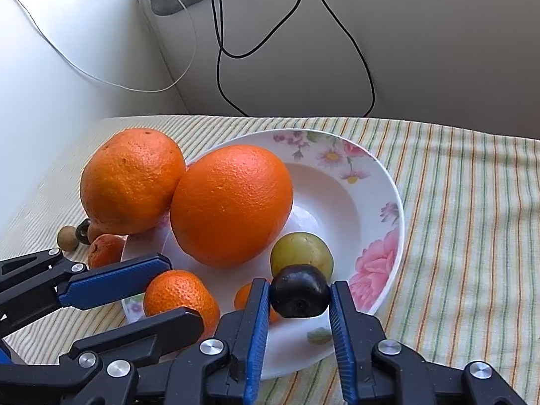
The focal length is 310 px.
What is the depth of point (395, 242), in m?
0.145
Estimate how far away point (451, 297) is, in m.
0.150
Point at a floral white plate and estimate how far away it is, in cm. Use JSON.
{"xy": [348, 201], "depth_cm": 18.8}
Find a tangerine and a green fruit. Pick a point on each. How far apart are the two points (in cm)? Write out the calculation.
Tangerine: at (235, 197), depth ≈ 15.1 cm
Green fruit: at (295, 248), depth ≈ 15.4 cm
Gap across the image ≈ 4.0 cm
Depth gap = 15.4 - 15.1 = 0.3 cm
Distance = sqrt(gap across the image^2 + depth gap^2) = sqrt(4.0^2 + 0.3^2) = 4.0 cm
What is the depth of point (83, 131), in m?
0.446
